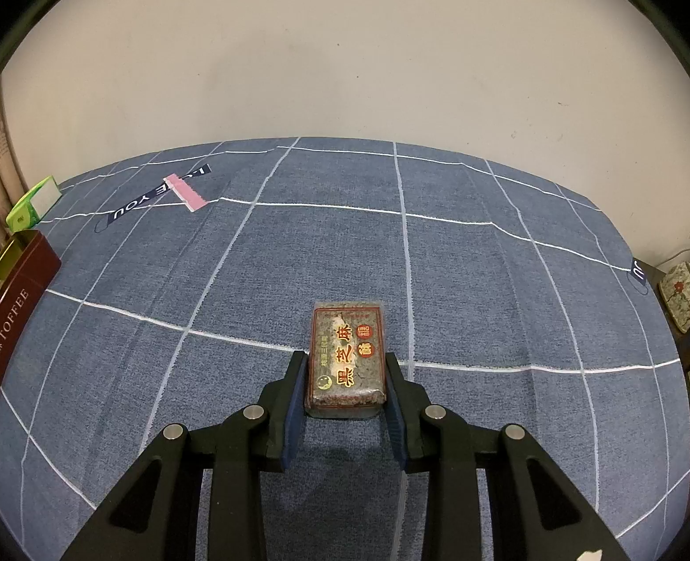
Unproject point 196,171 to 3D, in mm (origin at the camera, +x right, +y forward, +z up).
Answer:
(-178, 273, 132)

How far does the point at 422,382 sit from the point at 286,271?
0.102 metres

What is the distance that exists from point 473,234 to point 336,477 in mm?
191

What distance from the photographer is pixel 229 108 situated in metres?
0.304

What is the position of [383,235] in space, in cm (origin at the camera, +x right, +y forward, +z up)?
(2.7, 19.1, 3.2)

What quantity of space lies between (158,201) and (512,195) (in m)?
0.385

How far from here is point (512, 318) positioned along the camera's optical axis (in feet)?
0.479

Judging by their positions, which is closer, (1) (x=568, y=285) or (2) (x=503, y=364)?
(2) (x=503, y=364)

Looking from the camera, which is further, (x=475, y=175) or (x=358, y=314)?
(x=475, y=175)

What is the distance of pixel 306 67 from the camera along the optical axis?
26.1 centimetres

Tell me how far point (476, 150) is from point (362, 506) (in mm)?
388

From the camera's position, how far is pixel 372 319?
0.117m

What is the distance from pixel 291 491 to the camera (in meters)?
0.086

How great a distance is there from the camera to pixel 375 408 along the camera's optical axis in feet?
0.315

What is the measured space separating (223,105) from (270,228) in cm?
26.4

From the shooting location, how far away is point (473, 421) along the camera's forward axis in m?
0.106

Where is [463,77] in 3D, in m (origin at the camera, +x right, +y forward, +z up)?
(0.145, 0.241, 0.250)

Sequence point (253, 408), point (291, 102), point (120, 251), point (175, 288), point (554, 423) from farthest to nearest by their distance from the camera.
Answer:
1. point (291, 102)
2. point (120, 251)
3. point (175, 288)
4. point (554, 423)
5. point (253, 408)

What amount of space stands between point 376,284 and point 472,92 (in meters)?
0.291

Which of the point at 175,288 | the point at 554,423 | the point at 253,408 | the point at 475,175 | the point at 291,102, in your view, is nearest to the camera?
the point at 253,408

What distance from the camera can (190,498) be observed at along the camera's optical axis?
4.6 centimetres

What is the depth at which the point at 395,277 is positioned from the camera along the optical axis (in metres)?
0.165

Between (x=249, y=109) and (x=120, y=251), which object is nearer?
(x=120, y=251)
